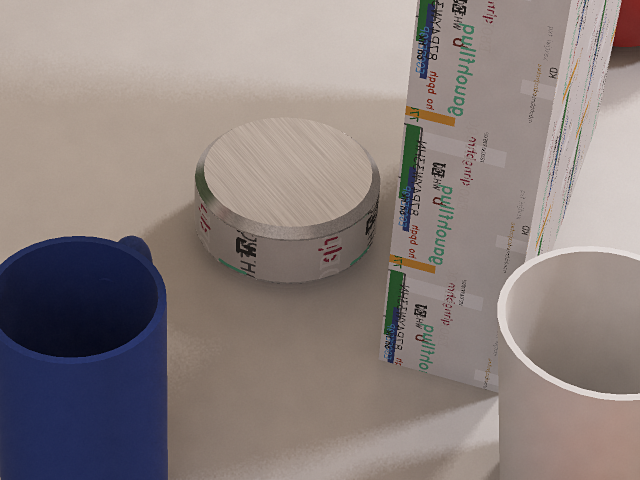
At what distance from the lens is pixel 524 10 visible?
0.641 metres

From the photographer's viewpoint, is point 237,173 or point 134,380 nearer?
point 134,380

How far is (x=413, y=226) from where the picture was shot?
0.725m

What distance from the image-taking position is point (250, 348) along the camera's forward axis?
2.569ft

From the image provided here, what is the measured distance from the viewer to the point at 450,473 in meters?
0.737

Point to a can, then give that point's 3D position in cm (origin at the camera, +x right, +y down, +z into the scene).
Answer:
(286, 200), at (-1.5, -1.8, 80.3)

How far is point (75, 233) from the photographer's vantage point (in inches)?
32.74

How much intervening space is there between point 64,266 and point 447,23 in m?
0.169

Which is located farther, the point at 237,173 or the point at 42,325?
the point at 237,173

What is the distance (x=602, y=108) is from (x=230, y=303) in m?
0.240

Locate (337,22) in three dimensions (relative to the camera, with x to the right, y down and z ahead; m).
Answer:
(0.009, -0.117, 0.966)

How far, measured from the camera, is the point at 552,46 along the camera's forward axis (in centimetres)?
64.7

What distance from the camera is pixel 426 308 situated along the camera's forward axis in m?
0.752

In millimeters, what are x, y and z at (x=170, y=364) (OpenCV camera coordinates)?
(-64, 54, 773)

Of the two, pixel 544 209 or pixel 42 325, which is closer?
pixel 42 325

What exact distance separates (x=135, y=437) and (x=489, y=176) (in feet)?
0.555

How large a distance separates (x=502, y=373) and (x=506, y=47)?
0.123m

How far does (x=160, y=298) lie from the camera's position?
25.42 inches
